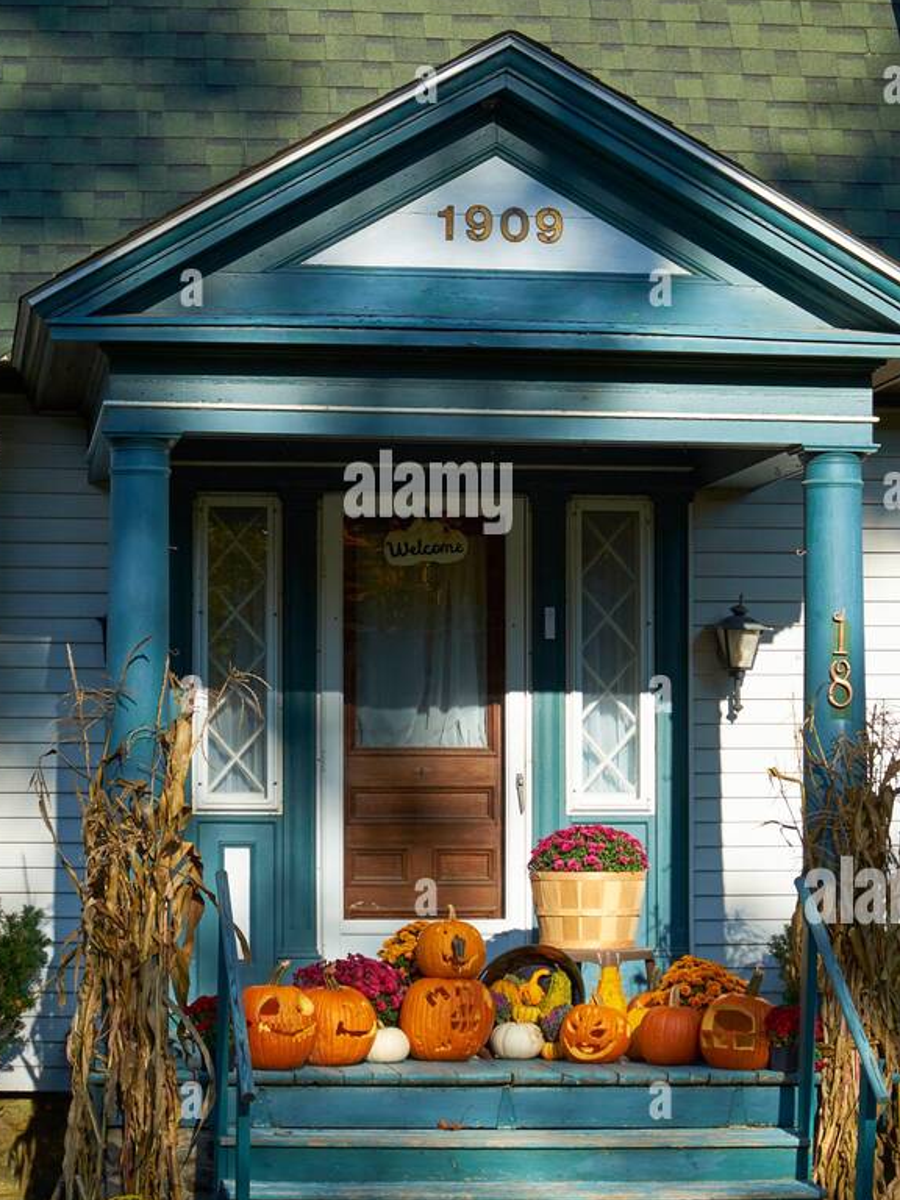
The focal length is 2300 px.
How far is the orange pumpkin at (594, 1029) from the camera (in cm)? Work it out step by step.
Opposite edges: (558, 1033), (629, 1033)
Real size ~ 29.2 cm
Apparent size = 629 - 558 = 71 px
Distance = focal length * real size / apparent size = 2300 * 29.2 / 71 = 945.9 cm
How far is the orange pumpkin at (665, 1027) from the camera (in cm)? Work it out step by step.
Opposite edges: (674, 987), (674, 1067)
Real size ~ 33.2 cm
Apparent size = 1067 - 987 = 80 px
Distance = focal length * real size / apparent size = 2300 * 33.2 / 80 = 954.5 cm
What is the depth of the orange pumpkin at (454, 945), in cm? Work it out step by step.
Opposite edges: (414, 950), (486, 951)
Real size ~ 30.9 cm
Apparent size = sqrt((486 - 414)**2 + (951 - 950)**2) = 72 px
Distance = focal length * real size / apparent size = 2300 * 30.9 / 72 = 987.1 cm
